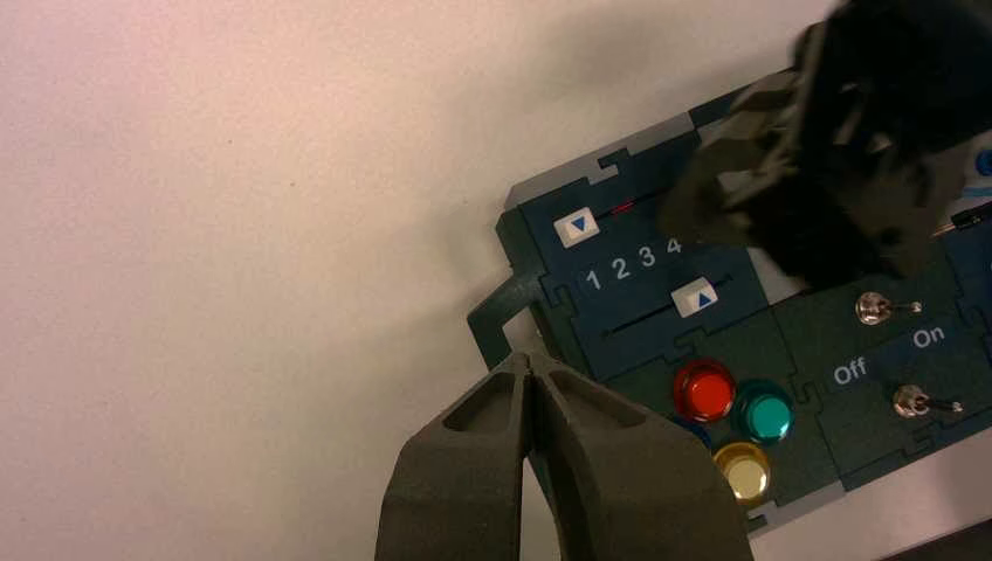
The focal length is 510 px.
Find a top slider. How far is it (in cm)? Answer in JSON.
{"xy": [577, 227], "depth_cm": 25.5}
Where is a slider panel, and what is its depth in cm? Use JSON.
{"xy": [639, 291], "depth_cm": 25.8}
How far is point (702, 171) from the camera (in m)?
0.200
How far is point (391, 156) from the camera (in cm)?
33.9
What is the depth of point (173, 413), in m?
0.336
